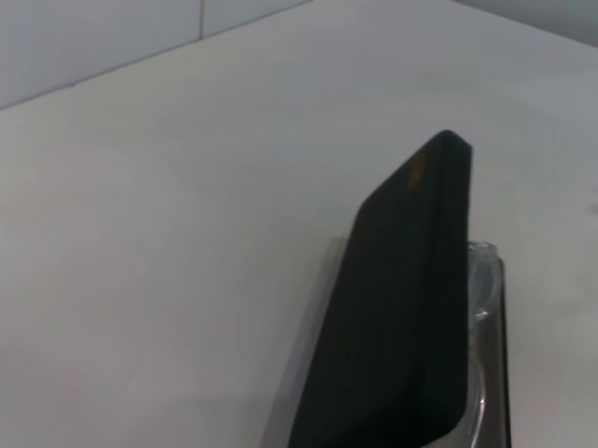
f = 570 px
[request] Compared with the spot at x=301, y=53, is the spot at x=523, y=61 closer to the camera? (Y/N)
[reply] N
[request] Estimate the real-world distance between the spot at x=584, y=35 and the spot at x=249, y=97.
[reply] about 20.2 in
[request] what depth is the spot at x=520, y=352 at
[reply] about 10.8 in
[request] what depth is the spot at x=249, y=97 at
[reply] about 17.2 in
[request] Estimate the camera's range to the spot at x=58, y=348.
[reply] about 9.3 in
